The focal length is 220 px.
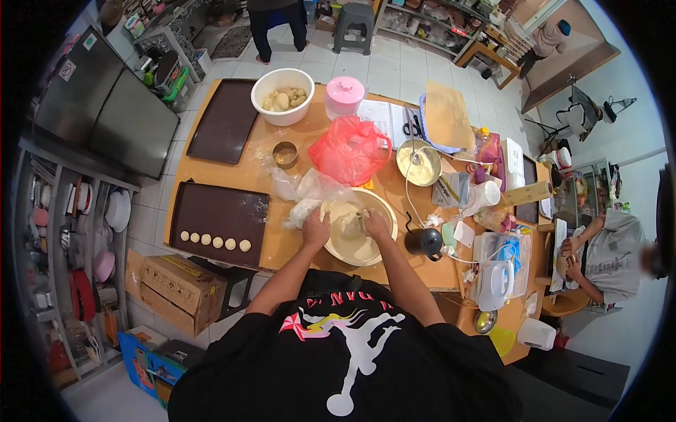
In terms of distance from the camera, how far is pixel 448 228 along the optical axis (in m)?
0.73

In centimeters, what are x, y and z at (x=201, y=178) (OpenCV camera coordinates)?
(-50.2, -14.3, 64.4)

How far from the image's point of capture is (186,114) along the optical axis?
51.16 inches

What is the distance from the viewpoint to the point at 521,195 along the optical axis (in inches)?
24.28

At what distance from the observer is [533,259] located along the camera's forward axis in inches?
32.13

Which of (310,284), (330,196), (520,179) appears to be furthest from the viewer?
(520,179)

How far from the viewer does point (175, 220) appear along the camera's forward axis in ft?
2.00

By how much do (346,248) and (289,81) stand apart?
2.178ft

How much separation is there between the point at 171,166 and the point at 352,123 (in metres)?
1.51

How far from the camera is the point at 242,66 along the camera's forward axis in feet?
4.79

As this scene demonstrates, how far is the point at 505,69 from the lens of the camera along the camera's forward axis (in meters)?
1.64

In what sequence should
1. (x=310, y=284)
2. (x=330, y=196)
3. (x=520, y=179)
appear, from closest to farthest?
(x=310, y=284) → (x=330, y=196) → (x=520, y=179)

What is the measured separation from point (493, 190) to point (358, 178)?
1.649 ft

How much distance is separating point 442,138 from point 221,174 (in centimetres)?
81.3

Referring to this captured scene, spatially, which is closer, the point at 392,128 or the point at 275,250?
the point at 275,250

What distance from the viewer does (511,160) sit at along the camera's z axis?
0.73 meters

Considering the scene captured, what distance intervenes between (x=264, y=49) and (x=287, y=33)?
0.36 m

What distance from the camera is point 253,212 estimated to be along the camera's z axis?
2.175 feet

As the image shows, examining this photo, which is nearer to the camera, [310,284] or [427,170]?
[310,284]

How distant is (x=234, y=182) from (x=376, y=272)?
0.56 meters

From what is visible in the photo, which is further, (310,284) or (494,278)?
(494,278)

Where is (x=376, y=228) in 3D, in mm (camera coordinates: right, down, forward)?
(87, 24, 570)

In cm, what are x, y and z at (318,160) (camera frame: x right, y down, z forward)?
(-7.6, -18.4, 66.0)
